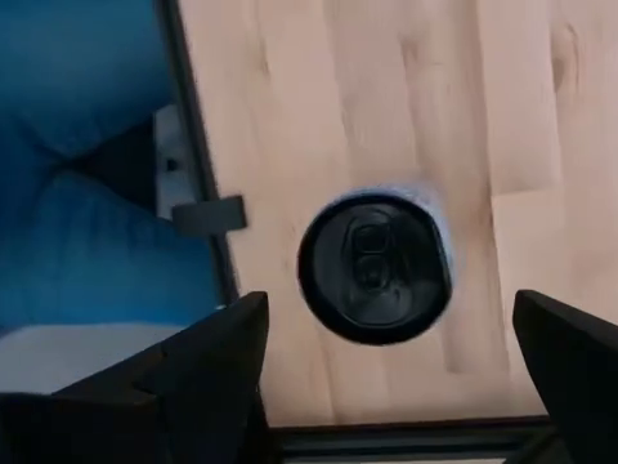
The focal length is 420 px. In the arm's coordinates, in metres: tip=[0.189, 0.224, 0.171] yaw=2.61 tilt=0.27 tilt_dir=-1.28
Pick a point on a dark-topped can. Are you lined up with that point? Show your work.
Dark-topped can: pixel (376, 268)
Going straight down, the gripper lands at: (406, 275)
Gap right in the picture ≈ -0.010 m
Gap up in the picture ≈ 0.002 m
Picture right, in the arm's axes = (cos(yaw), sin(yaw)) = (cos(2.61), sin(2.61)) = (-0.862, 0.507)
Picture up, in the arm's axes = (-sin(yaw), cos(yaw)) = (-0.507, -0.862)
Move = gap right × picture right + gap up × picture up = -0.010 × (-0.862, 0.507) + 0.002 × (-0.507, -0.862) = (0.008, -0.007) m
Goal = tip + move = (0.189, 0.224) + (0.008, -0.007) = (0.197, 0.217) m
Length of the move = √(0.008² + (-0.007)²) = 0.011 m
Lined up (within 0.02 m)? 0.011 < 0.02, so yes
